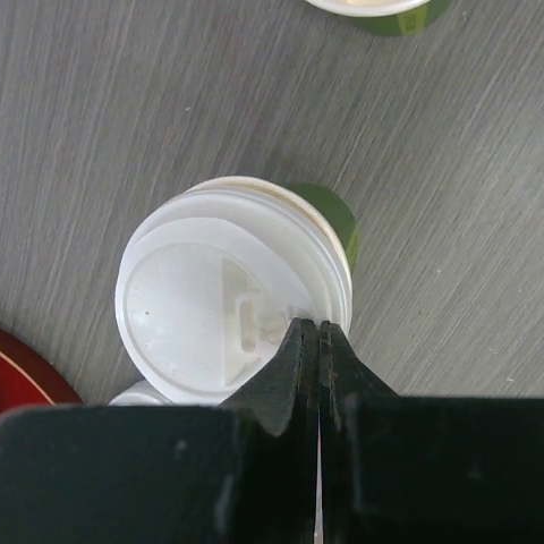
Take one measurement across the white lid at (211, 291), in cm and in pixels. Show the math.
Actual size: about 8.2 cm
Endpoints: (123, 341), (313, 234)
Size in the image = sqrt((313 - 123)^2 + (341 - 234)^2) = 218 px
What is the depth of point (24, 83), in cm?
29.4
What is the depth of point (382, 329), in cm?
29.1
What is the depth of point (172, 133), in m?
0.282
